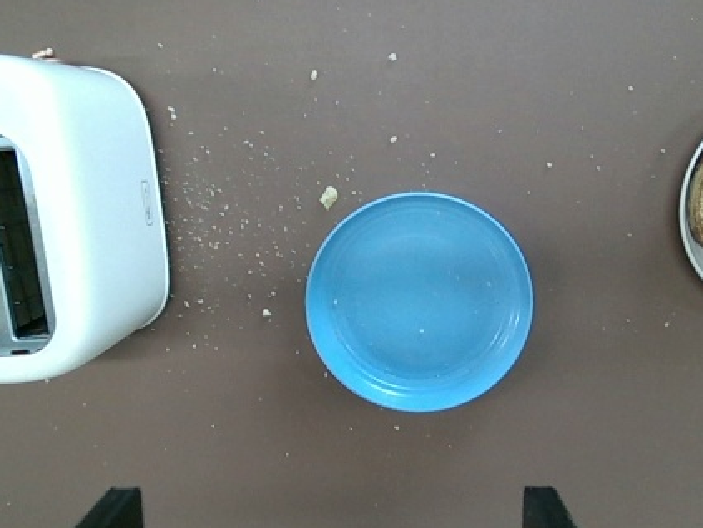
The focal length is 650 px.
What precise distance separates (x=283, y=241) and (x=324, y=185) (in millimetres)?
64

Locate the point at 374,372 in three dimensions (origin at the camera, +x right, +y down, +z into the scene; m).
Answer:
(0.022, 0.100, 0.592)

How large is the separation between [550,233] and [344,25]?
253 mm

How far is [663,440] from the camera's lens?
23.26 inches

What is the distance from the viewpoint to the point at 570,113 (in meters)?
0.54

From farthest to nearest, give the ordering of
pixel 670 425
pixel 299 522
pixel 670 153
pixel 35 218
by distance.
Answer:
pixel 299 522
pixel 670 425
pixel 670 153
pixel 35 218

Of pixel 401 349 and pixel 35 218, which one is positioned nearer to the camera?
pixel 35 218

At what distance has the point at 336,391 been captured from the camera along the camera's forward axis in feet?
1.99

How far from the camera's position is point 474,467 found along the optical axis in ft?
2.01

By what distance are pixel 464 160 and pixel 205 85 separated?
234mm

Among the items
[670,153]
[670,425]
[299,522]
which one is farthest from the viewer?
[299,522]

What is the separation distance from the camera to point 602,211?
55.5 cm

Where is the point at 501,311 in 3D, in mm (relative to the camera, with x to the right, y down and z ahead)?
(134, 42, 570)

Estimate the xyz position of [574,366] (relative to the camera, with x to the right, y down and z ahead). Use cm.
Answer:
(20.5, 9.4, 58.4)

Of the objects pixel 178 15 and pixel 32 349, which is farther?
pixel 178 15

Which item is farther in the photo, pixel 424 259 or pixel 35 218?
pixel 424 259

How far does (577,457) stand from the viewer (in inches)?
23.66

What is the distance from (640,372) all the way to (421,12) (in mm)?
377

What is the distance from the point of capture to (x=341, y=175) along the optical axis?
56.8 cm

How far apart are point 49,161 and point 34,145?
0.01 m

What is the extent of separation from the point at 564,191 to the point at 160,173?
1.173 feet

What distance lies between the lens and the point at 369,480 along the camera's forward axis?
24.52 inches

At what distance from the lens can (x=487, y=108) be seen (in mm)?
547
